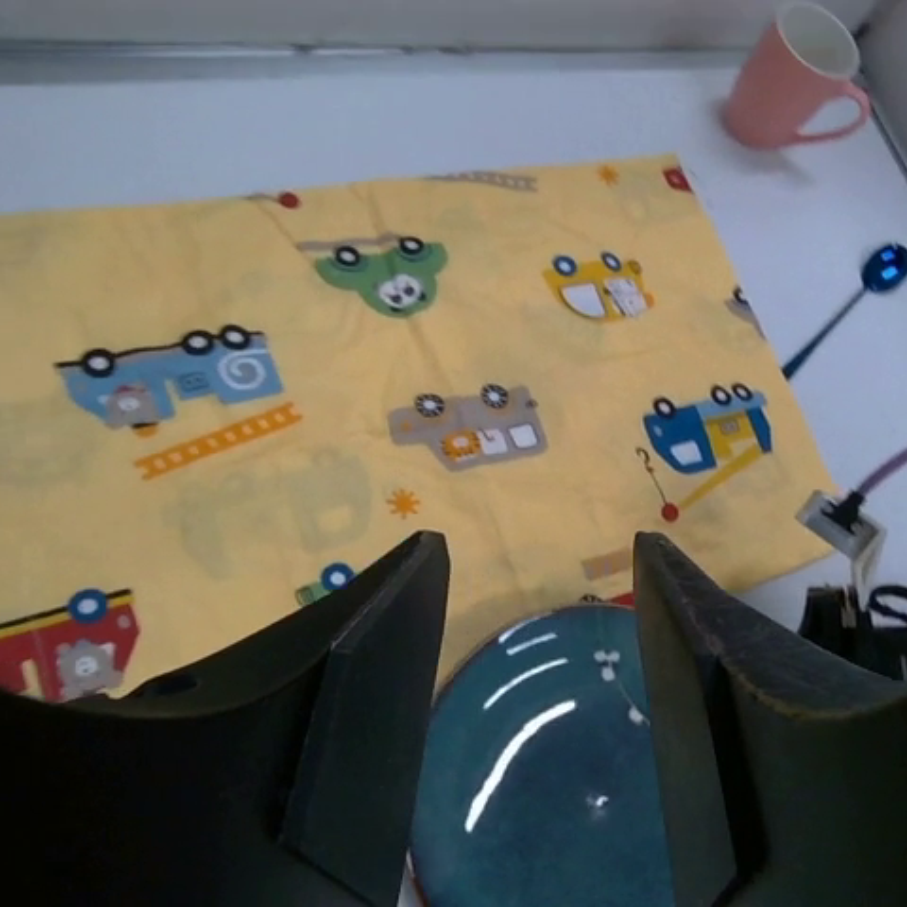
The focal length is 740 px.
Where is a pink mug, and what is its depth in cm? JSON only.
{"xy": [805, 61], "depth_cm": 60.0}
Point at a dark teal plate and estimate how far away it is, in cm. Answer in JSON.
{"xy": [535, 794], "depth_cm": 41.4}
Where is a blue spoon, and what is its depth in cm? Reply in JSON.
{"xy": [889, 265], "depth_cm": 67.7}
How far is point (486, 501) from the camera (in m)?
0.481
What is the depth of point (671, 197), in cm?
63.3
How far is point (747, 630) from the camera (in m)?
0.091
